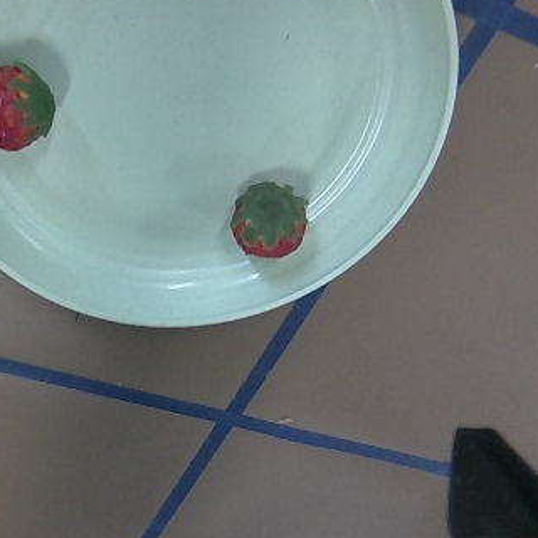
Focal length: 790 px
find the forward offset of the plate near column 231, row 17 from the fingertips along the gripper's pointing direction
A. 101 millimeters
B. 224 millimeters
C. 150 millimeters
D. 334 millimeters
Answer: C
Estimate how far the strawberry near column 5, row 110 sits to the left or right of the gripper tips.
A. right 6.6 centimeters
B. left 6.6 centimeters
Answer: B
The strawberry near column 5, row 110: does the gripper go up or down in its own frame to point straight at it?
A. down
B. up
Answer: B
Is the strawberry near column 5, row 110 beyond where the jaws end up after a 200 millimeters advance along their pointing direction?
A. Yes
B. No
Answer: B
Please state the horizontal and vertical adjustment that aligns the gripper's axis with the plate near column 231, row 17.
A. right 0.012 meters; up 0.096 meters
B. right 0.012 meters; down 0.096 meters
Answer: A
